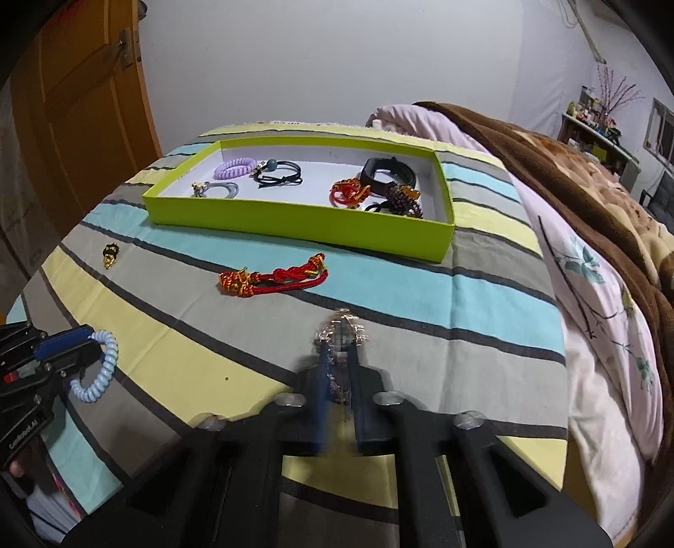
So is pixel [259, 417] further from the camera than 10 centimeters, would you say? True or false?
False
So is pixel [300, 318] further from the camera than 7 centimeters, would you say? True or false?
True
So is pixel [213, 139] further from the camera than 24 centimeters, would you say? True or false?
True
